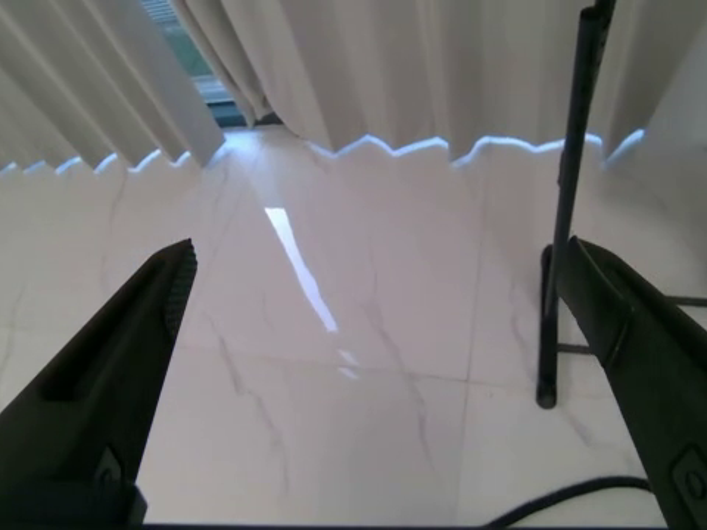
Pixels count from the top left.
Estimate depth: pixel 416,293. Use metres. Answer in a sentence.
Seen from the camera, pixel 416,293 lies at a depth of 1.24 meters.
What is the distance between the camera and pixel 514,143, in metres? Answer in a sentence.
The camera is separated from pixel 514,143 by 1.44 meters.
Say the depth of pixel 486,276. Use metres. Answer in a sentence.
Looking through the camera, pixel 486,276 is about 1.22 meters away.
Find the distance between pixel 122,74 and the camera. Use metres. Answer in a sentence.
The range from the camera to pixel 122,74 is 1.52 meters.
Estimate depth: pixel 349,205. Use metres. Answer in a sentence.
In this image, the depth of pixel 349,205 is roughly 1.46 meters.
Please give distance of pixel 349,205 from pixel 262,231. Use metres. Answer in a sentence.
In the real scene, pixel 349,205 and pixel 262,231 are separated by 0.28 meters, point to point.
